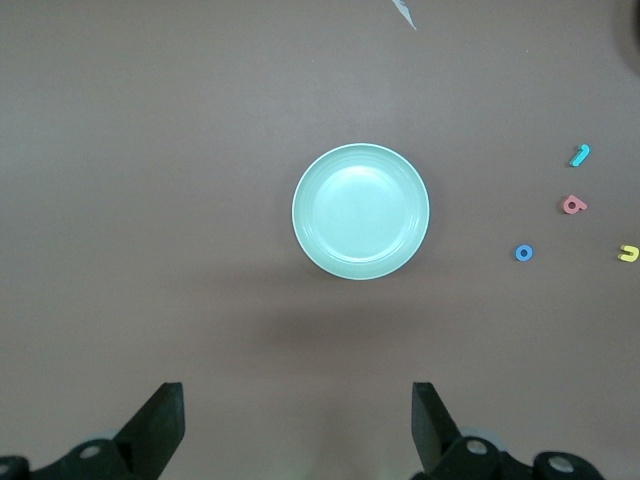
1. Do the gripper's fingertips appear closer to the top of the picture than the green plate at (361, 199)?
No.
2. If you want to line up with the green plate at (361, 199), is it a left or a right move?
Should be right.
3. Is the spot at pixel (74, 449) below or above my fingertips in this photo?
The spot at pixel (74, 449) appears below the fingertips in the photo.
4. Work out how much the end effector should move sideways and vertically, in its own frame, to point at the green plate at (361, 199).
Go 66 millimetres right and 92 millimetres up.
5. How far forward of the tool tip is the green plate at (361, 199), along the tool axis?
Looks like 421 millimetres.
